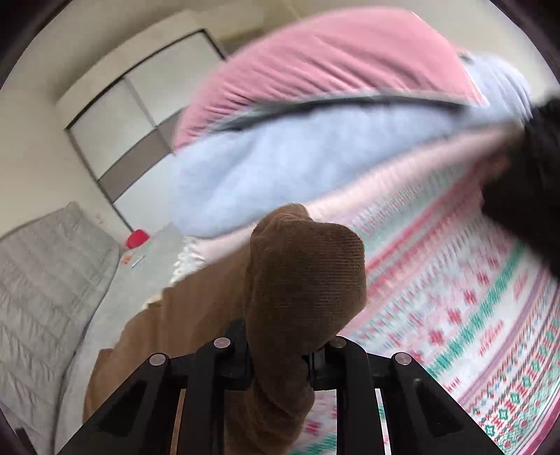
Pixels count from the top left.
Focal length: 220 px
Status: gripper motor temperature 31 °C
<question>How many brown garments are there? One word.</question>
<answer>One</answer>
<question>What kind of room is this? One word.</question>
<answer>Bedroom</answer>
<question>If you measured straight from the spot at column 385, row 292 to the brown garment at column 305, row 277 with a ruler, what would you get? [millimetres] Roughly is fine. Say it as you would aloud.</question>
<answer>One hundred sixty-eight millimetres.</answer>
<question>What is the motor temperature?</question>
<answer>The gripper motor temperature is 31 °C.</answer>
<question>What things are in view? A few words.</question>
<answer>Brown cloth, patterned bedding, pink and blue fabric, wardrobe, black gripper</answer>
